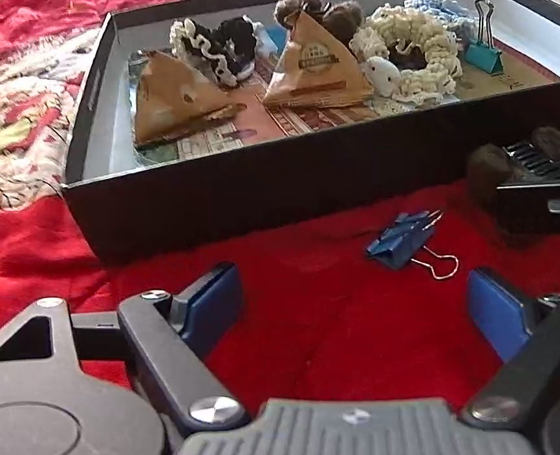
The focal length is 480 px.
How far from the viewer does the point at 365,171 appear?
0.19m

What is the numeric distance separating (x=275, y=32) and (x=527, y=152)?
22.4 cm

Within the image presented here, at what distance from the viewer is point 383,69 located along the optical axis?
0.25m

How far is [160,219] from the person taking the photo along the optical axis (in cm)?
18.4

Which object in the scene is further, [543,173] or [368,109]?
[368,109]

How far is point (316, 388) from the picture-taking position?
0.15 meters

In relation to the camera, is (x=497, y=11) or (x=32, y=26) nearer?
(x=497, y=11)

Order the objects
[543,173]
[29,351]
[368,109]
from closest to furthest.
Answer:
[29,351], [543,173], [368,109]

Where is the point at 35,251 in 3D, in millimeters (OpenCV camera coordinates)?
(-112, 14, 199)

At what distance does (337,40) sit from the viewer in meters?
0.24

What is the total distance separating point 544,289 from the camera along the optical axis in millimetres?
158

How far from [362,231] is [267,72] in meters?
0.15

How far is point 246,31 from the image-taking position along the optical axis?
291 millimetres

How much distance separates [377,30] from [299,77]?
67 millimetres

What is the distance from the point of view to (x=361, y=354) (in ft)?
0.51

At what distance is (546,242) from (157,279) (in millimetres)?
157

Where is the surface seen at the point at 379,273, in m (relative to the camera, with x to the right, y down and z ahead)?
(0.037, 0.018, 0.178)

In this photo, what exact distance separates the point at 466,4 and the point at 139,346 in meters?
0.39

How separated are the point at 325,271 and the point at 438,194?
0.211ft

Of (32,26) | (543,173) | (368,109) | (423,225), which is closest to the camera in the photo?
(543,173)

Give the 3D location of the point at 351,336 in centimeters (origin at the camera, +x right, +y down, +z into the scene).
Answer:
(2.3, 3.7, 16.0)

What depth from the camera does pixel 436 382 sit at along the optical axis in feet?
0.46

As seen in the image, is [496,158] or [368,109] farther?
[368,109]
